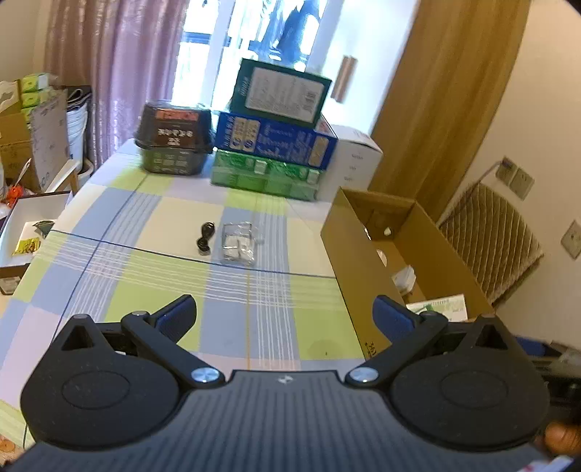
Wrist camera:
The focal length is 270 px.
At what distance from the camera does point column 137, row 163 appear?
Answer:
Roughly 0.631 metres.
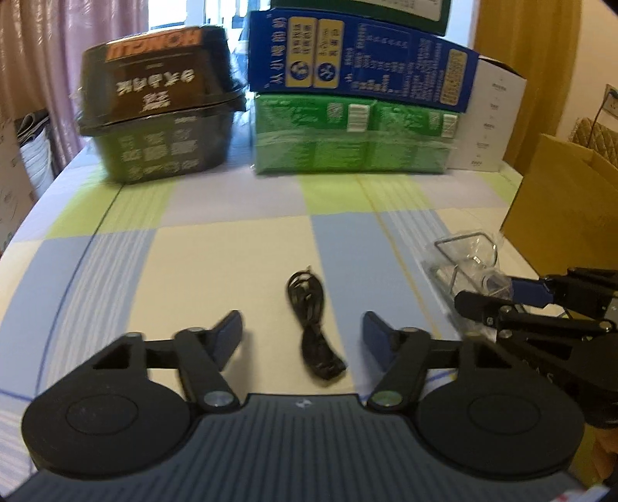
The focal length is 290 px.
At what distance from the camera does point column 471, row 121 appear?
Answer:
Roughly 0.334 metres.
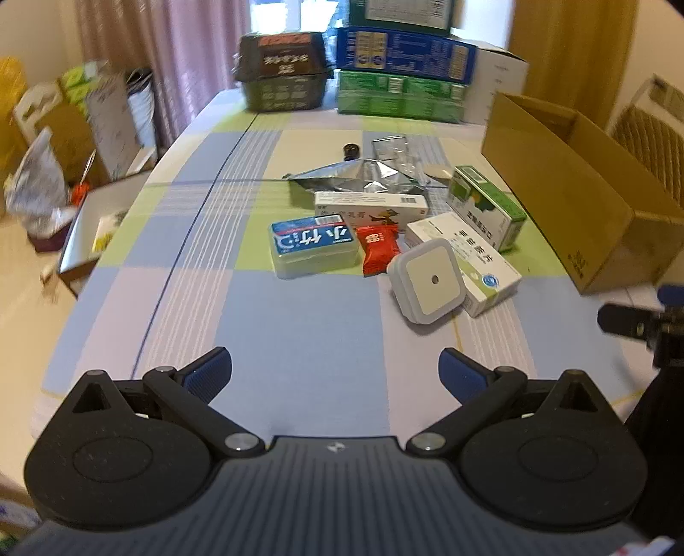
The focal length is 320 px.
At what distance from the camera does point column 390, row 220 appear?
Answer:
Roughly 0.352 metres.
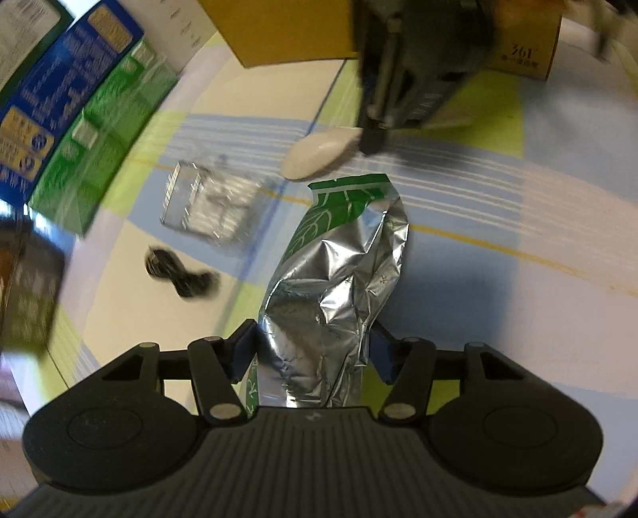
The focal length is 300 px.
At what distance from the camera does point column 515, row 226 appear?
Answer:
Roughly 0.156 metres.
